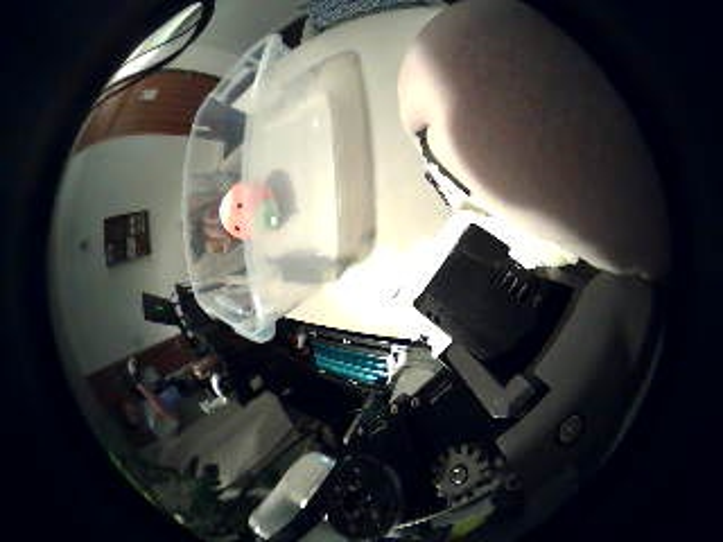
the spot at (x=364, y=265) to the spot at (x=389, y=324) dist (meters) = 0.115
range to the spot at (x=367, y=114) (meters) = 0.231
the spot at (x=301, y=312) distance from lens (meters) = 0.385
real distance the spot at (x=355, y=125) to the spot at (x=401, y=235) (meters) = 0.216
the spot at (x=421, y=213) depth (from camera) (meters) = 0.235
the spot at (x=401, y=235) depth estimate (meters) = 0.255
